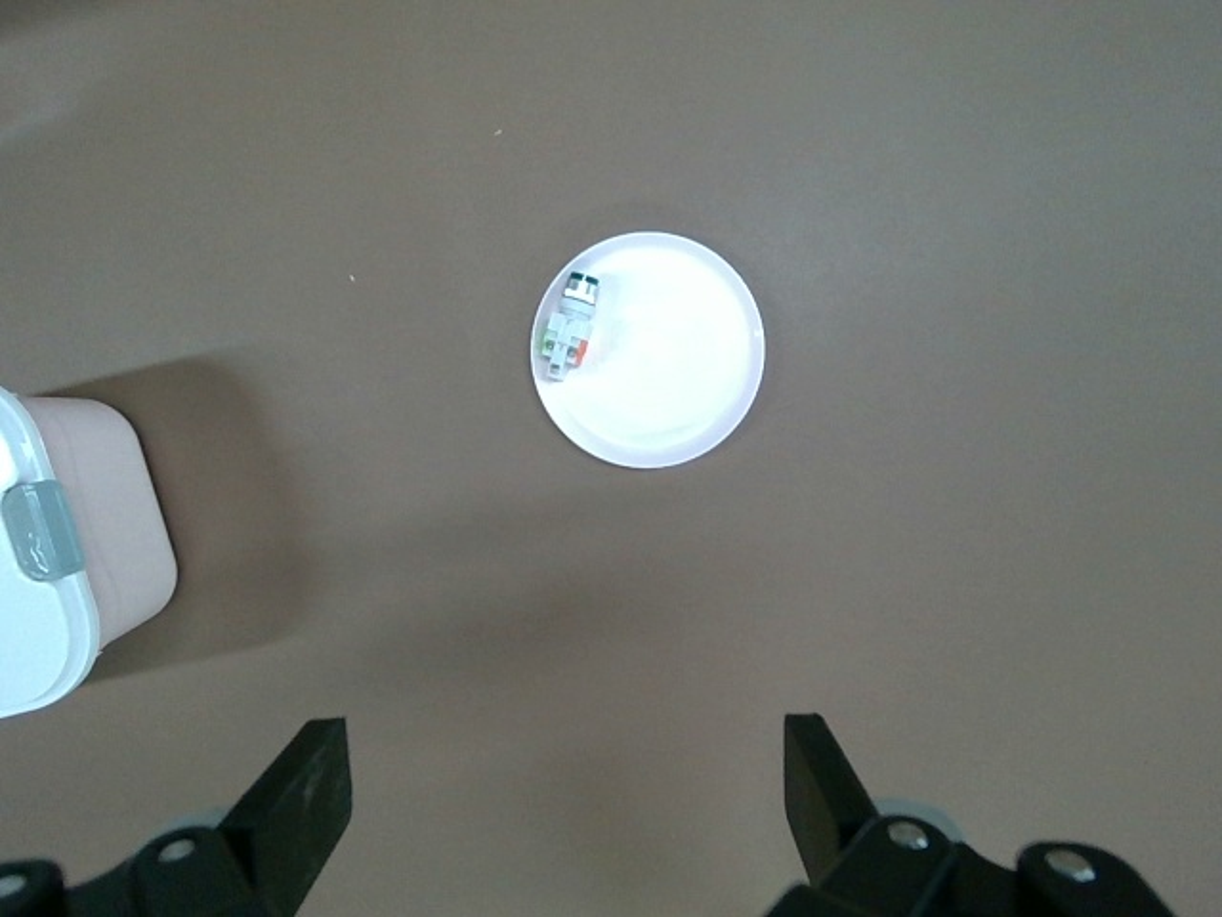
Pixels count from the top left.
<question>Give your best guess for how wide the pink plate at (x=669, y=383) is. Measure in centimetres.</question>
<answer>Roughly 18.5 centimetres</answer>
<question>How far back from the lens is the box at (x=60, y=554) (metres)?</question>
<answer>Roughly 0.488 metres</answer>
